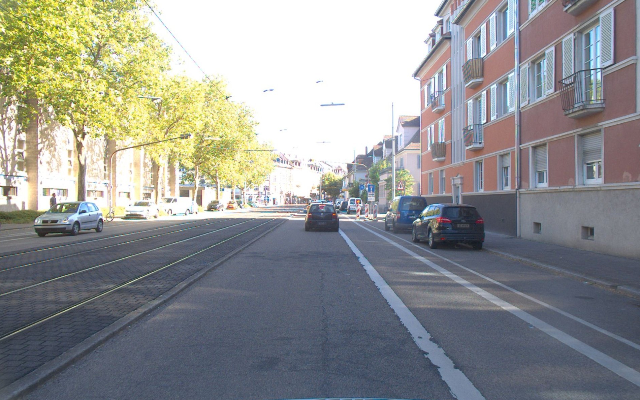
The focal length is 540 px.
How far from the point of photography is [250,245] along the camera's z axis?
18027 mm

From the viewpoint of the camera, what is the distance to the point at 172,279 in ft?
31.9

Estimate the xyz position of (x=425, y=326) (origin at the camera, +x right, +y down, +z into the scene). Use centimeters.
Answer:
(131, 149, 674)

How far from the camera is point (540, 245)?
60.6ft

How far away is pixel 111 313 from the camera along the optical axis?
6.87m

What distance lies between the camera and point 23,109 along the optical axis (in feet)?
107

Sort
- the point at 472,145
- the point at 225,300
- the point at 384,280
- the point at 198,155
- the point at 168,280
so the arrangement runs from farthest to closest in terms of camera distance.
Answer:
the point at 198,155 > the point at 472,145 > the point at 384,280 > the point at 168,280 > the point at 225,300

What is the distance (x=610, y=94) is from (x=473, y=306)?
10146 mm

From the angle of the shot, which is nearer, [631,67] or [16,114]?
[631,67]

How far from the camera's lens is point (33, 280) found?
9.61 metres

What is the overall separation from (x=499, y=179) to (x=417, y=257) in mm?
10845

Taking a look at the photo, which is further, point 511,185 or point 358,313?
point 511,185

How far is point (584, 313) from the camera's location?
7.78 m

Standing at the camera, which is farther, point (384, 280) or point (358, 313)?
point (384, 280)

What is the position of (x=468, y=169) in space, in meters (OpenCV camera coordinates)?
(8.09, -1.57, 29.60)

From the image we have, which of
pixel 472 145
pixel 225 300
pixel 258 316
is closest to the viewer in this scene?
pixel 258 316

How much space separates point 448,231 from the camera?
58.1 feet

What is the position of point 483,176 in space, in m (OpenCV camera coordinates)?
(8.08, -1.10, 26.74)

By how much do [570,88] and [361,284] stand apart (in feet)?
37.7

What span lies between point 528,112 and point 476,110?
286 inches

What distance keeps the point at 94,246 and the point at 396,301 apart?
37.0ft

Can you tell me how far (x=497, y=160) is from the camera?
978 inches

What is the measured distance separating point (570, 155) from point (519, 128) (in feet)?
14.2
